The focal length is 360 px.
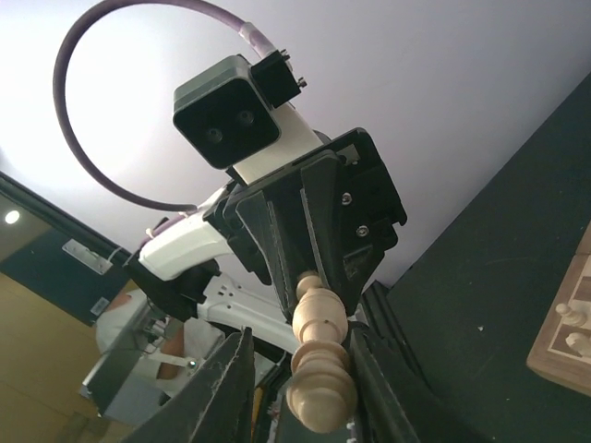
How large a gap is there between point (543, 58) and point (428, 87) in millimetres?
224

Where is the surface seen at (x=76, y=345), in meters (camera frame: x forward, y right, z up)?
(2.821, -1.700, -0.971)

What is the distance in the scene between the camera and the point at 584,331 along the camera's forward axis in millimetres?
358

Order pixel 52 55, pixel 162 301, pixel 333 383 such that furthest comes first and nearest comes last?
1. pixel 52 55
2. pixel 162 301
3. pixel 333 383

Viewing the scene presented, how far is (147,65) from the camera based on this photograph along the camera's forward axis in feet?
2.249

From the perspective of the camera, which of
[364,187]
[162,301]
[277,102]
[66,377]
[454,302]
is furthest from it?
[66,377]

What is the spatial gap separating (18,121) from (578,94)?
41.54 inches

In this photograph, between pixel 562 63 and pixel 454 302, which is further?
pixel 562 63

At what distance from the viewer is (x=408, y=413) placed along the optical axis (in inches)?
2.12

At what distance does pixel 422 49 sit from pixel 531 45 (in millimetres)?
210

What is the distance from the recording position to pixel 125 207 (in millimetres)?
785

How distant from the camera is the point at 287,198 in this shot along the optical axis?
0.184m

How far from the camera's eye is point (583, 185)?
0.497m

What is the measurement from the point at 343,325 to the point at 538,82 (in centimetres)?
81.8

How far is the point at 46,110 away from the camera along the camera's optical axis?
71.2cm

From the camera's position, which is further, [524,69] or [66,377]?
[66,377]

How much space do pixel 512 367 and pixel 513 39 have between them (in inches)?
23.79

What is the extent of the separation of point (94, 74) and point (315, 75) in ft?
1.397

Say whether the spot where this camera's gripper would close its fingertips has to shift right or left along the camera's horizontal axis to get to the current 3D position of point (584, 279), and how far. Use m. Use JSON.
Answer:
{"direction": "right", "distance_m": 0.316}

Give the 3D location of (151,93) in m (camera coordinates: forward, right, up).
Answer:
(0.702, -0.273, 0.252)

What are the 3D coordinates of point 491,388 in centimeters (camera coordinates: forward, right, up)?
(43.2, 24.2, -20.0)

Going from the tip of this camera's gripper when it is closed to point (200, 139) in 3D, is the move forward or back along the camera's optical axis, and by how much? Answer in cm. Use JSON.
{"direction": "forward", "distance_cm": 8.0}

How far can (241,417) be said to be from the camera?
0.078 m

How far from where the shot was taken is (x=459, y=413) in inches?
17.71

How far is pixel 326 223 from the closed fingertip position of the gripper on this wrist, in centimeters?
7.2

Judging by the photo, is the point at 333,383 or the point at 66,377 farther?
the point at 66,377

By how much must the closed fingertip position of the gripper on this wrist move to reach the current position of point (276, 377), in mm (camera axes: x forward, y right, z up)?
(832, -42, -367)
